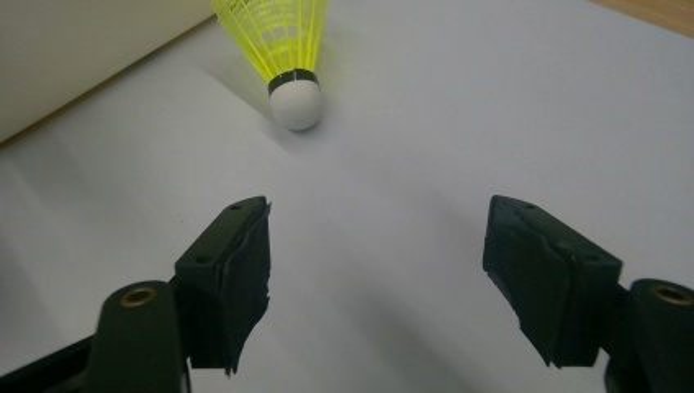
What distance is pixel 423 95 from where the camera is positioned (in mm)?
201

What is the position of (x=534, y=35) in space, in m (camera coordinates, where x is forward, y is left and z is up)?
(0.222, -0.118, 0.101)

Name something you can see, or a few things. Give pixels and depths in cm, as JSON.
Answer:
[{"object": "shuttlecock", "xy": [290, 56], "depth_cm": 17.8}]

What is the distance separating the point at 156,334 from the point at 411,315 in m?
0.11

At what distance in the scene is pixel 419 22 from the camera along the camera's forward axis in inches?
9.19

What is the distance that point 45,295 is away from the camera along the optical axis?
155 mm

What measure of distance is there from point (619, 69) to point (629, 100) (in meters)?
0.02

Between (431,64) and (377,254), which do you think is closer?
(377,254)

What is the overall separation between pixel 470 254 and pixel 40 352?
183mm

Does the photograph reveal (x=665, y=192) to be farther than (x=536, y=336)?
Yes

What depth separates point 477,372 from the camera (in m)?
0.13

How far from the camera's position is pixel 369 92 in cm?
20.5

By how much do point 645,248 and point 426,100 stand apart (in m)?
0.12

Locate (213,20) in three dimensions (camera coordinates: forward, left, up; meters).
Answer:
(0.245, 0.092, 0.122)

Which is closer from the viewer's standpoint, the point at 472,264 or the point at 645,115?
the point at 472,264

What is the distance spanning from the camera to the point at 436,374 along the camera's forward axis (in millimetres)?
133

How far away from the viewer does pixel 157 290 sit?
0.07 m

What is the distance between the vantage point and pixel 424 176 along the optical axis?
17.5 cm
